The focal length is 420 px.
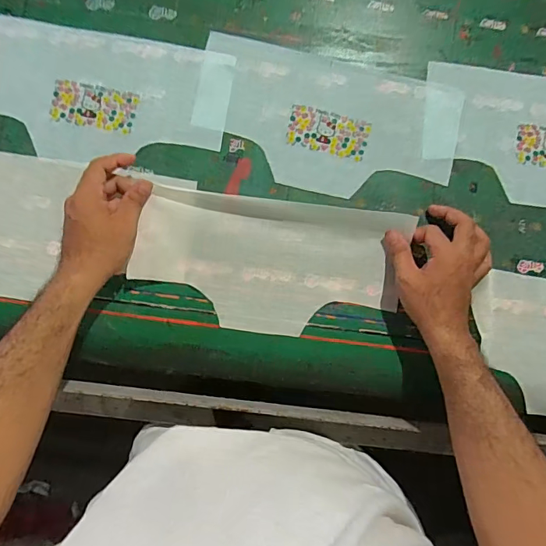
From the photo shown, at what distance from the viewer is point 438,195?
535mm

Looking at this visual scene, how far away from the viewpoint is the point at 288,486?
13.02 inches

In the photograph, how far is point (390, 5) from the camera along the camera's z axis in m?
0.553

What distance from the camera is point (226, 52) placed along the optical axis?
0.529 metres

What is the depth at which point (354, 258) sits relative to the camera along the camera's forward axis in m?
0.514

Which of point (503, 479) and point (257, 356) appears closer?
point (503, 479)

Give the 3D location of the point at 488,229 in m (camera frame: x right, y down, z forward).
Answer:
(0.272, -0.056, 0.537)

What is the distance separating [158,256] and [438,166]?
362 mm

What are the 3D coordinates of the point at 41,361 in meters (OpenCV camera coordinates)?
(-0.210, 0.080, 0.385)

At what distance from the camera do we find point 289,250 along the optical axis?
514 millimetres

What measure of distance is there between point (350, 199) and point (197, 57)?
0.258 meters

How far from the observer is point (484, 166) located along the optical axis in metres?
0.541

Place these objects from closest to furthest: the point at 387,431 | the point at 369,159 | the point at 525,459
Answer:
1. the point at 525,459
2. the point at 387,431
3. the point at 369,159

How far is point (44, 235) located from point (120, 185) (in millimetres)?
112

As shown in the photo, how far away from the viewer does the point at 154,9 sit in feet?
1.749

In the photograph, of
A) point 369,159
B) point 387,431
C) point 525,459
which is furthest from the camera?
point 369,159

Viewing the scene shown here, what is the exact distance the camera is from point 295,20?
1.769 feet

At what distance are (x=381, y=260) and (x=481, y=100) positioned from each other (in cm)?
24.7

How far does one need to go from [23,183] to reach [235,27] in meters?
0.322

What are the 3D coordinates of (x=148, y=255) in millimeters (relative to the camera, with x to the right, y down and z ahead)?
(-145, -20, 493)

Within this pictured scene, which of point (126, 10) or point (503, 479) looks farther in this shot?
point (126, 10)

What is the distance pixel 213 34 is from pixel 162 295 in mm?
332
